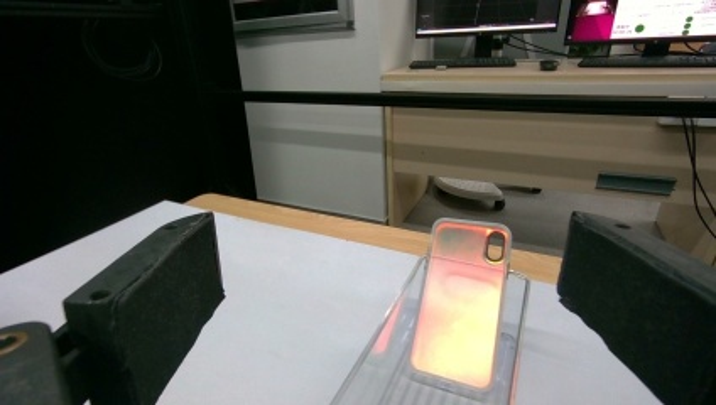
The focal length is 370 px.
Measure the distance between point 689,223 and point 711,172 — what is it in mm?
350

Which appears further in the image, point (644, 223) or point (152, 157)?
point (644, 223)

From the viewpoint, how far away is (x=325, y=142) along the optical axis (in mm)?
1732

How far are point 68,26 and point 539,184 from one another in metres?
1.771

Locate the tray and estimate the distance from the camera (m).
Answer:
[380, 358], 0.289 m

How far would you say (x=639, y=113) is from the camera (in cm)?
89.7

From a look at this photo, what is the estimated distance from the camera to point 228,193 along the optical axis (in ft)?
5.682

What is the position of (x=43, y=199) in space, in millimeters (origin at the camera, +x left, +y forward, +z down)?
(1068, 1239, -10)

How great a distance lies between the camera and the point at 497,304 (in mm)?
319

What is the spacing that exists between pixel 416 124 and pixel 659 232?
1.249m

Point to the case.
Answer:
(460, 304)

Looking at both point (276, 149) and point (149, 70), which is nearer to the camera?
point (149, 70)

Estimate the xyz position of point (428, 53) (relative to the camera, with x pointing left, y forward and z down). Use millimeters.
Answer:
(-399, 2025, -831)

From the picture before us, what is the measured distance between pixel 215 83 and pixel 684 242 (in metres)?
1.979

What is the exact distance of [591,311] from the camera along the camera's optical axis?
3.37 inches

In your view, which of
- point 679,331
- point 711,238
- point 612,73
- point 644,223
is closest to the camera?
point 679,331

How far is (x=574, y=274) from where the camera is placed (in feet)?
0.298

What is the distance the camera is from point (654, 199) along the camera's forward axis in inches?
48.81

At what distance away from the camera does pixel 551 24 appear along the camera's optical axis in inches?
58.85
